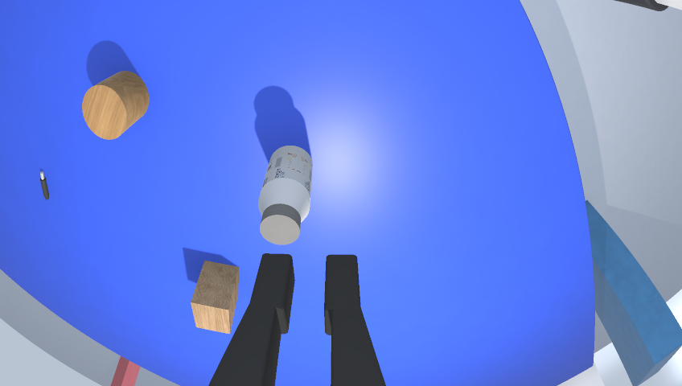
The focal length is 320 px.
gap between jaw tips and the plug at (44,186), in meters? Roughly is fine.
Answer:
around 0.43 meters
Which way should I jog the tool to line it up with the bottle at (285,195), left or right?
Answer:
left
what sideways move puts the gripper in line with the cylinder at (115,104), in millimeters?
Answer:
177 millimeters left
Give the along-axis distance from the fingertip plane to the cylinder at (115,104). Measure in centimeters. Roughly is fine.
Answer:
around 14 centimeters
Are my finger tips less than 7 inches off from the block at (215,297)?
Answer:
no
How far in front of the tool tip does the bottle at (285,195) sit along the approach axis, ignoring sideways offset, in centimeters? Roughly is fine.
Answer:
around 12 centimeters
